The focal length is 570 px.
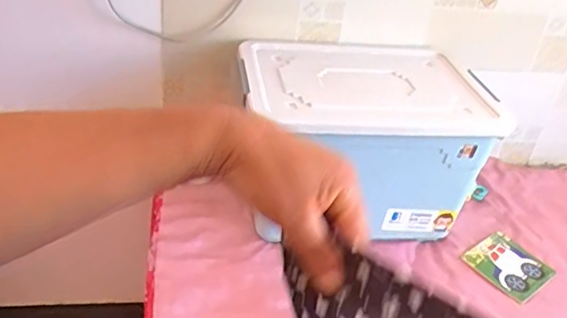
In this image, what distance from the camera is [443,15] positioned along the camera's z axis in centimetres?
131.1

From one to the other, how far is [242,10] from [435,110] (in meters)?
0.46

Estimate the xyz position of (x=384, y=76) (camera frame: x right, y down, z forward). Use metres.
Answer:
(0.212, -0.172, 1.189)

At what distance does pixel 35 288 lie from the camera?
152.6cm

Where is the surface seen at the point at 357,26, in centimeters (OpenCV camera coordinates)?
(16.8, -30.3, 129.5)

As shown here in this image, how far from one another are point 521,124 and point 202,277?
3.063ft

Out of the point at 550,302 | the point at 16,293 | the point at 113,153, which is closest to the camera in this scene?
the point at 113,153

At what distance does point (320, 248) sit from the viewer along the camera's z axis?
1.081ft

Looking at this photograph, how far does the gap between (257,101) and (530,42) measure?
762 millimetres

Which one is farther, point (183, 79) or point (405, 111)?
point (183, 79)

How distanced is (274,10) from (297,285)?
97.0 cm

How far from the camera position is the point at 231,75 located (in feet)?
4.29

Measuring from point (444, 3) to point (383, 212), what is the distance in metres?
0.51

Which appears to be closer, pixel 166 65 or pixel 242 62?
pixel 242 62

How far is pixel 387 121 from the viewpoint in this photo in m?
1.07

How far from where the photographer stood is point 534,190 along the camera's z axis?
56.47 inches

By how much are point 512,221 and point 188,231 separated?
0.73 m

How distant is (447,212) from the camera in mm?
1163

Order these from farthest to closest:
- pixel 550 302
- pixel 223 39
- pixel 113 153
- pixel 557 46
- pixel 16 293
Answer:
pixel 16 293 → pixel 557 46 → pixel 223 39 → pixel 550 302 → pixel 113 153

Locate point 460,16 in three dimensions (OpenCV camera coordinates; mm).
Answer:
(410, -330, 1316)

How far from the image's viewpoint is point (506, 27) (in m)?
1.35

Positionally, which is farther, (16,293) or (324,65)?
(16,293)

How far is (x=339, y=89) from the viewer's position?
1.13 m
